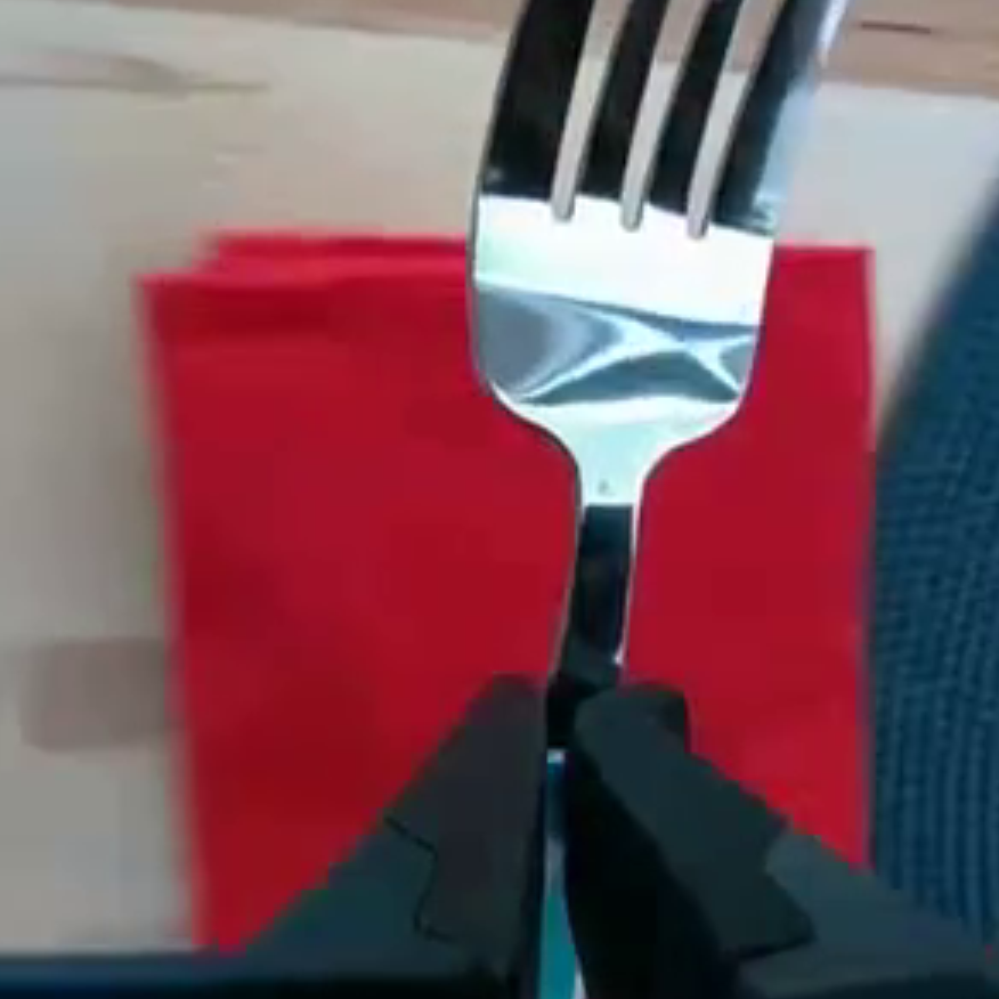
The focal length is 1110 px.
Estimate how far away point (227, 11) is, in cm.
16.0
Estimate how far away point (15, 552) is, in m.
0.16
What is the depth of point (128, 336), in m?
0.16
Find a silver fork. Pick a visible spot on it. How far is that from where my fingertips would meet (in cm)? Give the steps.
Where the fingertips would meet: at (550, 725), depth ≈ 11.0 cm
Silver fork: at (617, 313), depth ≈ 11.5 cm
Ahead = object depth - fingertip depth = 11.5 - 11.0 = 0.5 cm
Right of the fingertips ≈ 0.7 cm
Down from the fingertips ≈ -4.2 cm
Straight-line distance = √(ahead² + right² + down²) = √(0.5² + 0.7² + (-4.2)²) = 4.3 cm
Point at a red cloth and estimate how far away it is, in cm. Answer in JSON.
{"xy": [364, 497], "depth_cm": 16.5}
